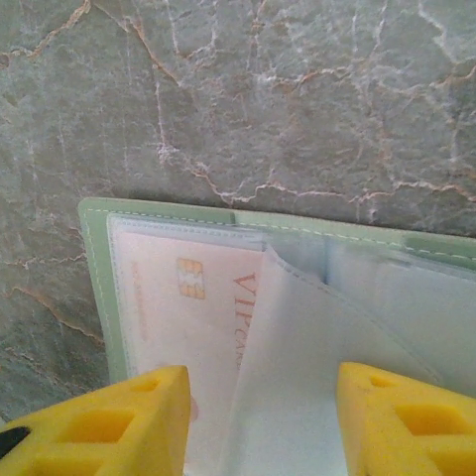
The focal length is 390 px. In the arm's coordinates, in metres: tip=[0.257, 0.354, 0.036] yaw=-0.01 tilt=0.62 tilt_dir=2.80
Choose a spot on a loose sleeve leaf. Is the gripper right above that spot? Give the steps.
Loose sleeve leaf: at (305, 367)
Where the gripper would land: (285, 358)
Error right in the picture ≈ 0.005 m
Error up in the picture ≈ -0.001 m
Picture right, in the arm's axes = (cos(yaw), sin(yaw)) = (cos(-0.01), sin(-0.01)) = (1.000, -0.010)
Picture up, in the arm's axes = (-sin(yaw), cos(yaw)) = (0.010, 1.000)
Move = error right × picture right + error up × picture up = 0.005 × (1.000, -0.010) + (-0.001) × (0.010, 1.000) = (0.005, -0.001) m
Goal = tip + move = (0.257, 0.354) + (0.005, -0.001) = (0.262, 0.353) m
Length of the move = √(0.005² + (-0.001)²) = 0.005 m
Lined up (within 0.02 m)? 0.005 < 0.02, so yes
